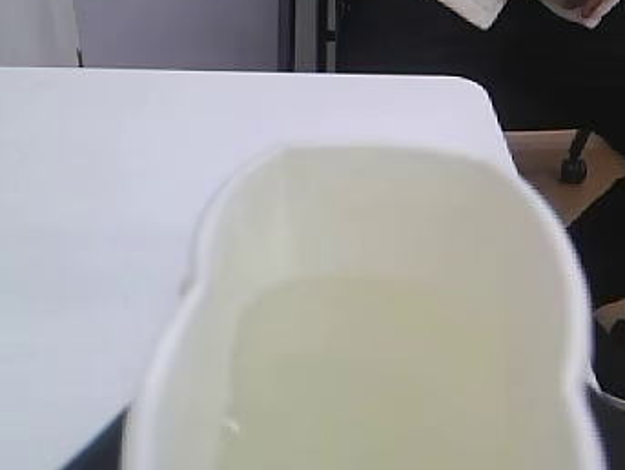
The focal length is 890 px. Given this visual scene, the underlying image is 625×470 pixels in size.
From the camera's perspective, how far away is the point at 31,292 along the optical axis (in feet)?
1.480

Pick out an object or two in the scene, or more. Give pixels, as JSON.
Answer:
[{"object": "cup", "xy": [378, 408]}]

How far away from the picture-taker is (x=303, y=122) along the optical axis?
601 mm

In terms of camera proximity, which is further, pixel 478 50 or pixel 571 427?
pixel 478 50

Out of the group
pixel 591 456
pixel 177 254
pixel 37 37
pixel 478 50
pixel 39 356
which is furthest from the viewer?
pixel 37 37

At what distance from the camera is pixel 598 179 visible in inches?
74.99

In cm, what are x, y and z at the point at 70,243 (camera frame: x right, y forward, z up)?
(-12.9, 48.6, -0.4)

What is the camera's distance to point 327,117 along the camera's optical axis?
609 mm

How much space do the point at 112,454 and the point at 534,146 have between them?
6.614 feet

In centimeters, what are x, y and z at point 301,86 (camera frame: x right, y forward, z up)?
(-0.8, 64.8, 10.8)

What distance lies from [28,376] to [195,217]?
13.7cm

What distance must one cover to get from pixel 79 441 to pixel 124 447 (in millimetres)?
297

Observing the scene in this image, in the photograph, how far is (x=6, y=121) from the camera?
0.597 m

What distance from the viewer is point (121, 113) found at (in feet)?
1.998

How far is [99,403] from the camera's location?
15.39 inches

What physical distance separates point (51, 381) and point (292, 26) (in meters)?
0.986

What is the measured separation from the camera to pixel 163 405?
0.101m

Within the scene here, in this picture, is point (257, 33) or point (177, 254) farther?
point (257, 33)
